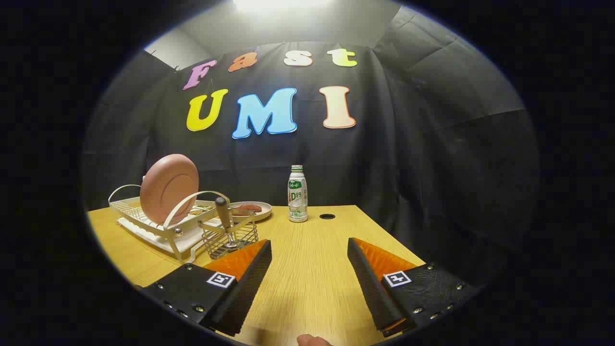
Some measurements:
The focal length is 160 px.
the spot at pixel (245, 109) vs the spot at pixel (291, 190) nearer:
the spot at pixel (291, 190)
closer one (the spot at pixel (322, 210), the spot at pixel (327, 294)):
the spot at pixel (327, 294)
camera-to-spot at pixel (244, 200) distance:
716 mm
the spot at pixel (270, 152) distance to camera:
703 mm
